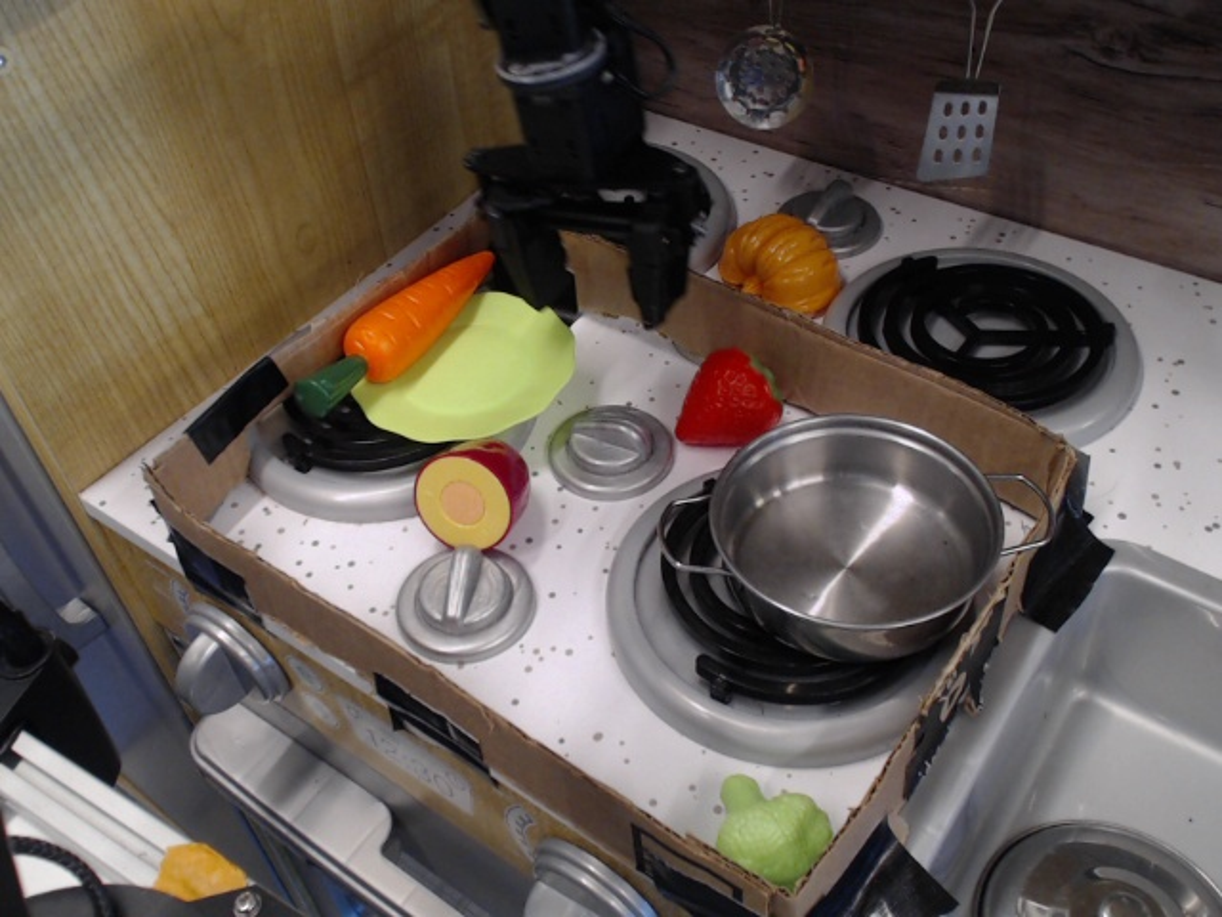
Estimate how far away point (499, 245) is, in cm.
47.8
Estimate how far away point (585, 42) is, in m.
0.412
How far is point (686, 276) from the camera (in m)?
0.471
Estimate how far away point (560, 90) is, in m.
0.413
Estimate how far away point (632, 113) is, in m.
0.450
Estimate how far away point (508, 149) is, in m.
0.467
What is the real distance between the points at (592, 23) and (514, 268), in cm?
10.5
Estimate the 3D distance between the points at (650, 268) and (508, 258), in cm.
6.8
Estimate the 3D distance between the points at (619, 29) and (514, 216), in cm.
8.3
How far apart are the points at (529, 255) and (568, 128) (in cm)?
7.1
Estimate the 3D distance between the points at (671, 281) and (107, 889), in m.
0.300
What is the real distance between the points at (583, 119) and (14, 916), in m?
0.312
